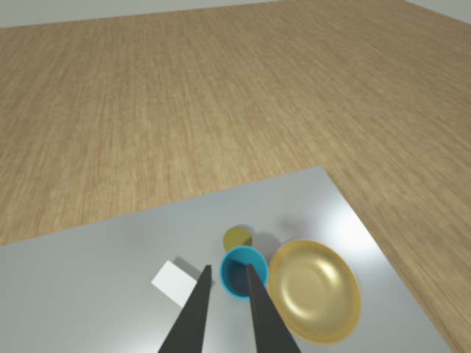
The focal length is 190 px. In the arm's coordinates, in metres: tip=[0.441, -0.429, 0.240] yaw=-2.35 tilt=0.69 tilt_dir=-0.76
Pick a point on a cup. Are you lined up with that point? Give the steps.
Cup: pixel (238, 270)
Spot straight below the gripper: (232, 291)
Offset right in the picture ≈ 0.010 m
Offset up in the picture ≈ 0.037 m
Picture right, in the arm's axes = (cos(yaw), sin(yaw)) = (cos(-2.35), sin(-2.35)) = (-0.703, -0.711)
Picture up, in the arm's axes = (-sin(yaw), cos(yaw)) = (0.711, -0.703)
Move = offset right × picture right + offset up × picture up = 0.010 × (-0.703, -0.711) + 0.037 × (0.711, -0.703) = (0.019, -0.033) m
Goal = tip + move = (0.441, -0.429) + (0.019, -0.033) = (0.460, -0.462) m
Length of the move = √(0.019² + (-0.033)²) = 0.038 m
Lined up (within 0.02 m)? 0.038 ≥ 0.02, so no
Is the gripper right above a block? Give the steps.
Block: pixel (174, 283)
Spot straight below the gripper: (232, 291)
Offset right in the picture ≈ -0.100 m
Offset up in the picture ≈ 0.015 m
Picture right, in the arm's axes = (cos(yaw), sin(yaw)) = (cos(-2.35), sin(-2.35)) = (-0.703, -0.711)
Picture up, in the arm's axes = (-sin(yaw), cos(yaw)) = (0.711, -0.703)
Move = offset right × picture right + offset up × picture up = -0.100 × (-0.703, -0.711) + 0.015 × (0.711, -0.703) = (0.081, 0.061) m
Goal = tip + move = (0.441, -0.429) + (0.081, 0.061) = (0.522, -0.368) m
Length of the move = √(0.081² + 0.061²) = 0.101 m
Lined up (within 0.02 m)? 0.101 ≥ 0.02, so no
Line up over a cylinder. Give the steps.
Cylinder: pixel (236, 238)
Spot straight below the gripper: (232, 291)
Offset right in the picture ≈ 0.008 m
Offset up in the picture ≈ 0.090 m
Picture right, in the arm's axes = (cos(yaw), sin(yaw)) = (cos(-2.35), sin(-2.35)) = (-0.703, -0.711)
Picture up, in the arm's axes = (-sin(yaw), cos(yaw)) = (0.711, -0.703)
Move = offset right × picture right + offset up × picture up = 0.008 × (-0.703, -0.711) + 0.090 × (0.711, -0.703) = (0.058, -0.069) m
Goal = tip + move = (0.441, -0.429) + (0.058, -0.069) = (0.499, -0.498) m
Length of the move = √(0.058² + (-0.069)²) = 0.090 m
Lined up before moving (within 0.02 m)? 0.090 ≥ 0.02, so no
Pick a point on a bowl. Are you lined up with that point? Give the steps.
Bowl: pixel (314, 292)
Spot straight below the gripper: (232, 291)
Offset right in the picture ≈ 0.144 m
Offset up in the picture ≈ -0.003 m
Picture right, in the arm's axes = (cos(yaw), sin(yaw)) = (cos(-2.35), sin(-2.35)) = (-0.703, -0.711)
Picture up, in the arm's axes = (-sin(yaw), cos(yaw)) = (0.711, -0.703)
Move = offset right × picture right + offset up × picture up = 0.144 × (-0.703, -0.711) + (-0.003) × (0.711, -0.703) = (-0.103, -0.100) m
Goal = tip + move = (0.441, -0.429) + (-0.103, -0.100) = (0.338, -0.529) m
Length of the move = √((-0.103)² + (-0.100)²) = 0.144 m
Lined up (within 0.02 m)? 0.144 ≥ 0.02, so no
